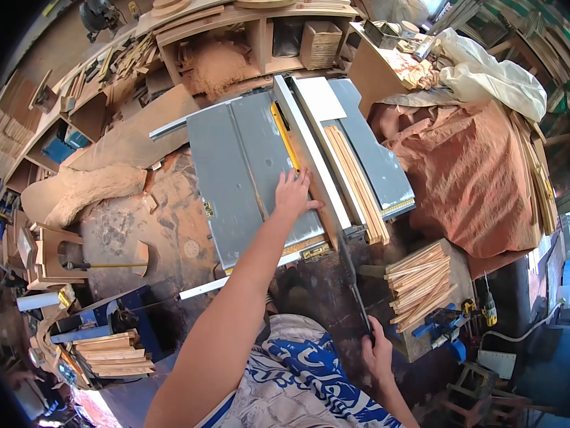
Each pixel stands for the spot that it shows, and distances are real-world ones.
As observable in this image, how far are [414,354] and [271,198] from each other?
3.827 feet

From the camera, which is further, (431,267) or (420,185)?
(420,185)

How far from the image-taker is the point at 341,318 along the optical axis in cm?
142.2

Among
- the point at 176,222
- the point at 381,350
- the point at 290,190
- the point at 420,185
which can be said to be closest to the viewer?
the point at 381,350

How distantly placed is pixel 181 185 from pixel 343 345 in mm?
1760

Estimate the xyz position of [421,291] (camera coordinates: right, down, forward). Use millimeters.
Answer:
(713, 402, 935)

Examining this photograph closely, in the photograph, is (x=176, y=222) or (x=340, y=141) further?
(x=176, y=222)

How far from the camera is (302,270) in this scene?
4.888 feet

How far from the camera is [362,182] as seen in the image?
0.63 metres

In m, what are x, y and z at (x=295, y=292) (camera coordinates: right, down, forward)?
(0.042, 0.342, 0.917)

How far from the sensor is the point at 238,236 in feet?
1.98

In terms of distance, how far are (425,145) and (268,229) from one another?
38.90 inches

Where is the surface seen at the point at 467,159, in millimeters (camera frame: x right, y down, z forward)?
(850, -275, 744)

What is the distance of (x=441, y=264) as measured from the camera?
38.26 inches

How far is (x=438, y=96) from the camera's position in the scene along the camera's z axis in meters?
0.77

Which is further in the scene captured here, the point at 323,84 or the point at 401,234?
the point at 401,234

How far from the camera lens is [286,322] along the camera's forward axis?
1.960 feet

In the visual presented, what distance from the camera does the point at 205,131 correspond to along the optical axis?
0.69m

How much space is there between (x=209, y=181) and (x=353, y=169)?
447mm

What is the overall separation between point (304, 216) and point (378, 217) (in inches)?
8.67

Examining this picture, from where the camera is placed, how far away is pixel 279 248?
422mm

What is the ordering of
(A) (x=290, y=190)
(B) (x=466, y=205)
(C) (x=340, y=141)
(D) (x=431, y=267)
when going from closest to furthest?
(A) (x=290, y=190) → (C) (x=340, y=141) → (B) (x=466, y=205) → (D) (x=431, y=267)

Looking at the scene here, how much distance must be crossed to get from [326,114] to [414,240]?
1.50 meters
